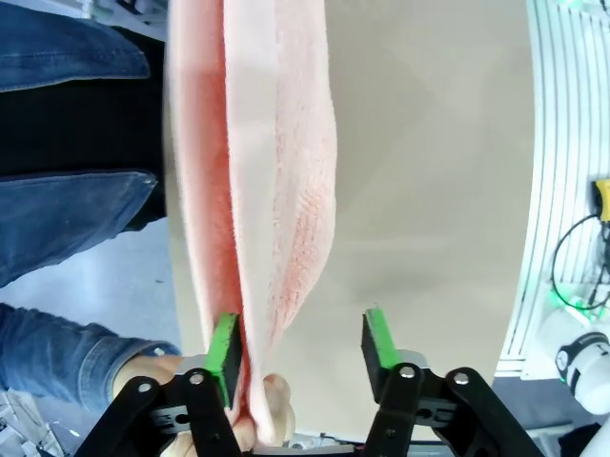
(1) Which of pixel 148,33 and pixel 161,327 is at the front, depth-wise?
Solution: pixel 148,33
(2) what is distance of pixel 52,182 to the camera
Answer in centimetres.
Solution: 35.0 cm
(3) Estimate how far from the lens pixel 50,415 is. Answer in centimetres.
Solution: 240.1 cm
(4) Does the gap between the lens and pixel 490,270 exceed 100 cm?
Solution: no
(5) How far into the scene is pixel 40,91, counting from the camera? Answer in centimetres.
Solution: 30.1 cm
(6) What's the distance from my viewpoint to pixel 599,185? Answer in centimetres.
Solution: 49.8 cm
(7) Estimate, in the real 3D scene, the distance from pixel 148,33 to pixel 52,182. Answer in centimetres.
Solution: 153.9 cm
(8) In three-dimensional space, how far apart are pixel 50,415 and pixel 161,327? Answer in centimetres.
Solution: 223.8 cm
